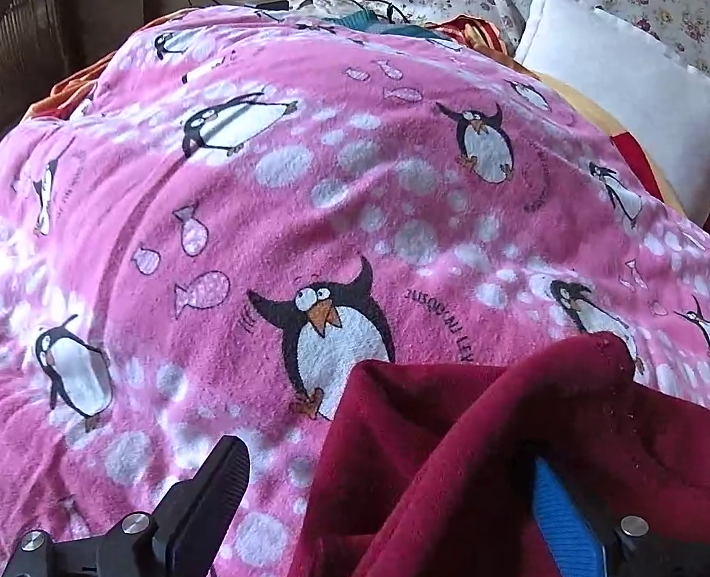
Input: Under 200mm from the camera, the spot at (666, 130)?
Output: no
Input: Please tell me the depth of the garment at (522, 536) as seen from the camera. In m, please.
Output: 0.089m
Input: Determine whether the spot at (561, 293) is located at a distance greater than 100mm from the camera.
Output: yes
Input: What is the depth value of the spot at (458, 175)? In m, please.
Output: 0.177m
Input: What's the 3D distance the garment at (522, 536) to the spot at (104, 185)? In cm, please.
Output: 20.5cm
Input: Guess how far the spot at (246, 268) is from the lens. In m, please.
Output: 0.128m
